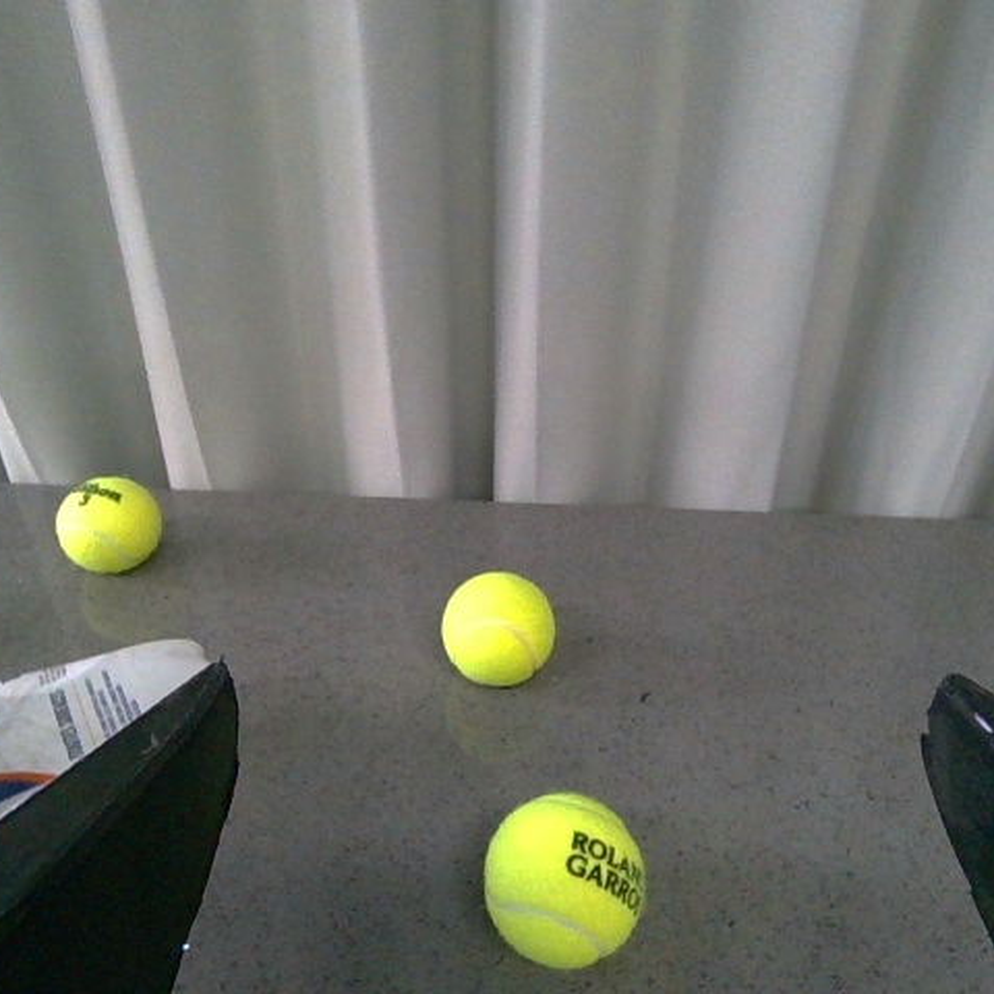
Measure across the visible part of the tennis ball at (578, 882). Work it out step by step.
Real span ≈ 6.7 cm
Opposite edges: (483, 882), (645, 882)
Span in the image = 645 − 483 = 162 px
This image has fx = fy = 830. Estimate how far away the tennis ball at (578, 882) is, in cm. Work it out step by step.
Distance from the camera = focal length × real span ÷ span in the image = 830 × 6.7 ÷ 162 = 34.3 cm
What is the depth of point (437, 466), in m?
0.71
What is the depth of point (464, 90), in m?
0.57
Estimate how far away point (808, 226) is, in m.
0.56
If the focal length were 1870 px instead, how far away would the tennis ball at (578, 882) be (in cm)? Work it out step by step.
Distance from the camera = focal length × real span ÷ span in the image = 1870 × 6.7 ÷ 162 = 77.3 cm
